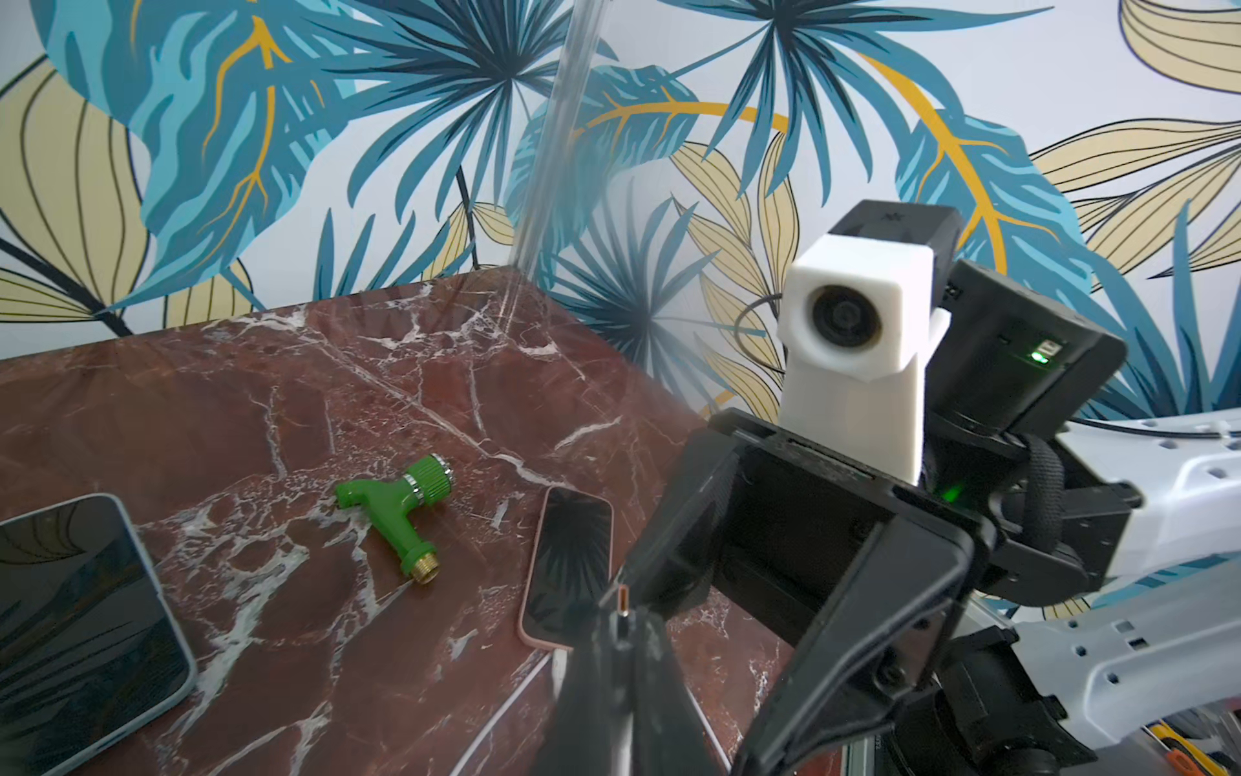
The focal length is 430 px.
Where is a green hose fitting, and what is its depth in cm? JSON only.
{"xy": [424, 483], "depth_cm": 37.1}
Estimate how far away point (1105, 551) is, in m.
0.194
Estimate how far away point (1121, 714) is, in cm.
28.1
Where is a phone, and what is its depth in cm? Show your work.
Position in the image: (571, 564)
Endpoints: (554, 648), (585, 494)
Apparent span = sqrt((585 - 554)**2 + (648 - 494)**2) = 157 px
True span ~ 14.6 cm
Depth = focal length * true span / apparent span = 430 * 14.6 / 157 = 40.0 cm
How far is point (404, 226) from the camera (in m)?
0.597
